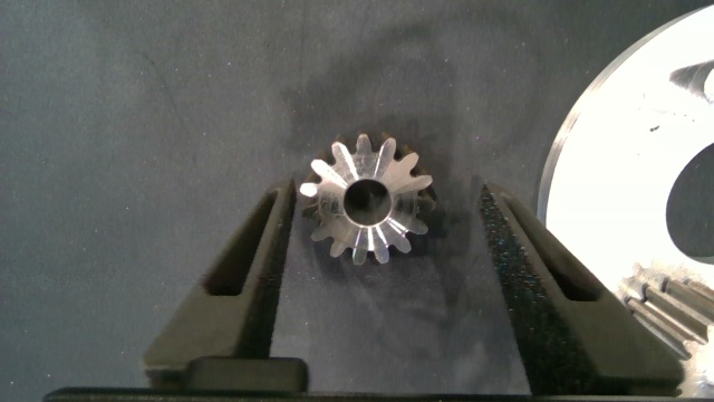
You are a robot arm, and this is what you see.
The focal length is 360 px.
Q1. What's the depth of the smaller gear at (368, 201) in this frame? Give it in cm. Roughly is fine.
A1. The estimated depth of the smaller gear at (368, 201) from the camera is 13 centimetres.

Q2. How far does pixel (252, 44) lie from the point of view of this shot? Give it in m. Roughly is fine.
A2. Relative to the camera, pixel (252, 44) sits at a depth of 0.13 metres.

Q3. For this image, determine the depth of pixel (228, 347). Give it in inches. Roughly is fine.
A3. Pixel (228, 347) is at a depth of 3 inches.

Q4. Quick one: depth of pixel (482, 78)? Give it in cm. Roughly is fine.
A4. Pixel (482, 78) is at a depth of 13 centimetres.

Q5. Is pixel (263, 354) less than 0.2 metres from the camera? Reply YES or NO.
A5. YES

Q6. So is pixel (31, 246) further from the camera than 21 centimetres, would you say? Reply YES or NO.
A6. NO

